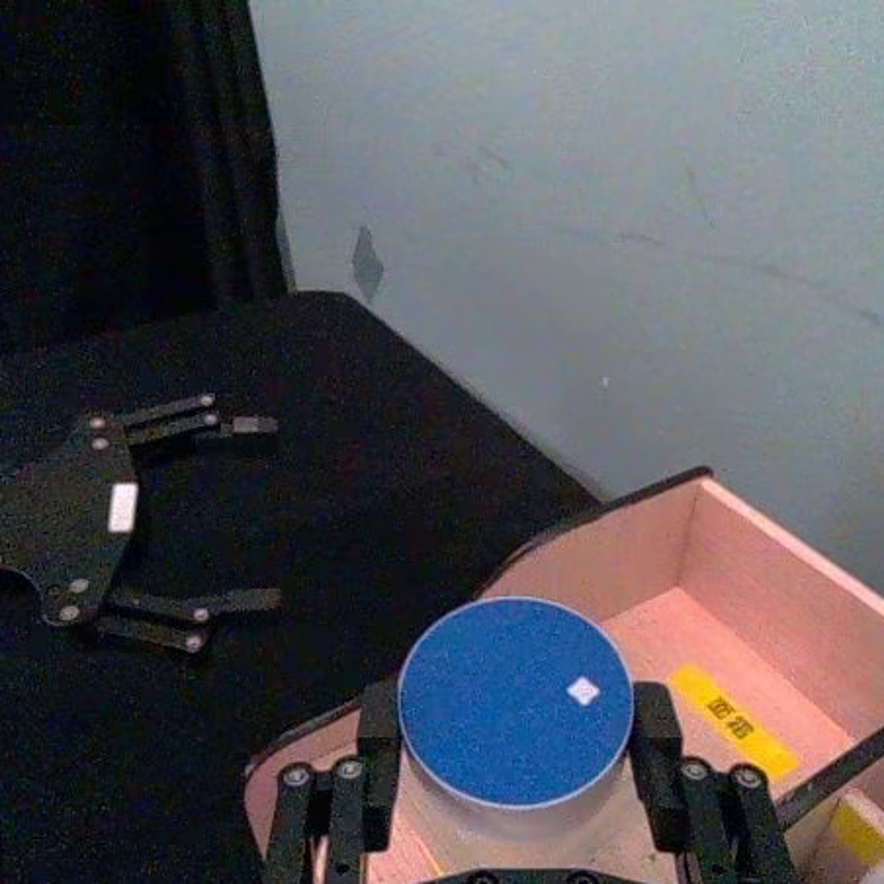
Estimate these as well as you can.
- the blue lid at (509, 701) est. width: 4.7 cm
